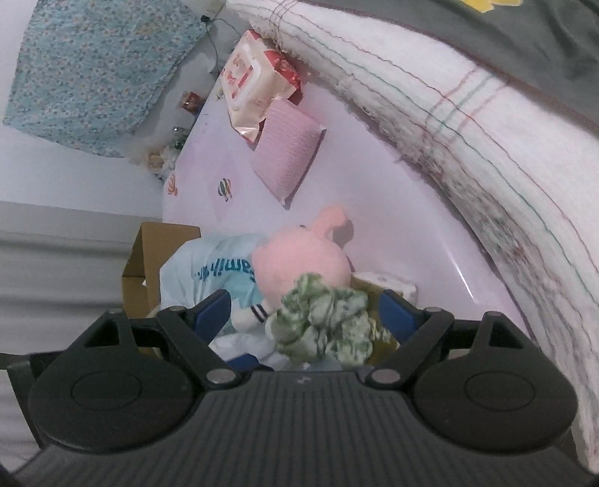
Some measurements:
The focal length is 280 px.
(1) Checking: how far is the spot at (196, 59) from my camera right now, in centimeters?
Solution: Estimated at 145.2 cm.
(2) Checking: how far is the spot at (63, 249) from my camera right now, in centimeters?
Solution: Estimated at 138.2 cm.
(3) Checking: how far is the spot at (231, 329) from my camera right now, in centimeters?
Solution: Estimated at 28.8 cm.
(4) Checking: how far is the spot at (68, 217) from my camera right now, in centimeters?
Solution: Estimated at 132.6 cm.
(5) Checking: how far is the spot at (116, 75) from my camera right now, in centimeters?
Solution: Estimated at 129.9 cm.
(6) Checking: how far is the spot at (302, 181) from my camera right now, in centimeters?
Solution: Estimated at 31.5 cm.
